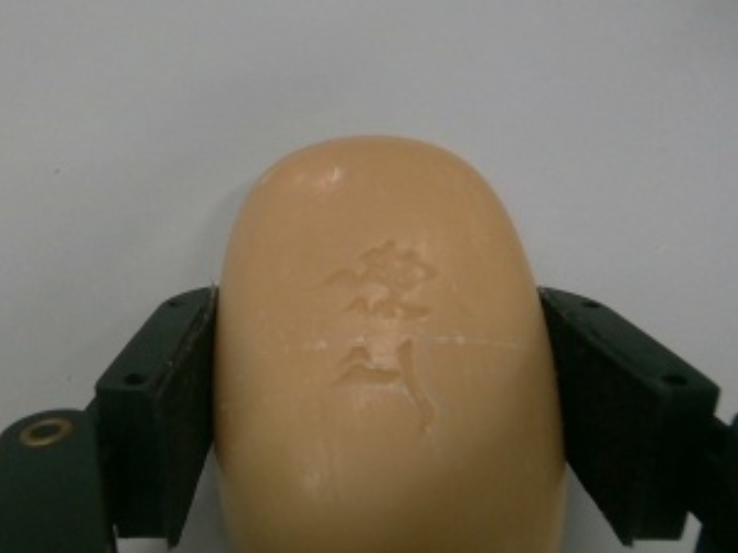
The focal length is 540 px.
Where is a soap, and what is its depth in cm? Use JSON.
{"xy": [389, 428], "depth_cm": 6.9}
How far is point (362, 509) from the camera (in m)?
0.065
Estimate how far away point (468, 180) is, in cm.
9.2
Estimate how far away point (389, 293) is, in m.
0.077
